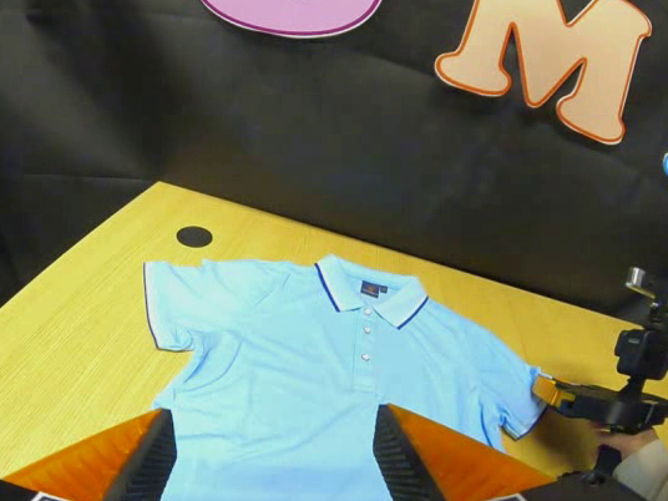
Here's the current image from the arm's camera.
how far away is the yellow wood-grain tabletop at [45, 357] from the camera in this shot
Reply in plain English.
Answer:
29.8 cm, roughly.
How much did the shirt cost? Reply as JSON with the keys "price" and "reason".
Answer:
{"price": null, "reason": "The photo does not show what the shirt cost, so I can't tell."}
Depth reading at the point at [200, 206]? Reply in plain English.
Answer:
Approximately 61.2 cm.
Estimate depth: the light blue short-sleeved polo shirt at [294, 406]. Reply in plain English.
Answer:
Maybe 35.0 cm.
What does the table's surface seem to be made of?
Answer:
It seems to be made of wood or a wood-look laminate.
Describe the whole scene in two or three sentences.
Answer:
A light blue polo shirt with a white collar lies spread out on a yellow wood-grain tabletop, with a black backdrop behind it decorated with a large letter M and part of a pink or purple shape. Orange and black gripper fingers reach in from the bottom edge, and another gripper-like device on the right is at one of the sleeves.
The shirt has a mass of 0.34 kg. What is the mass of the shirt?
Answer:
The shirt's mass is 0.34 kg.
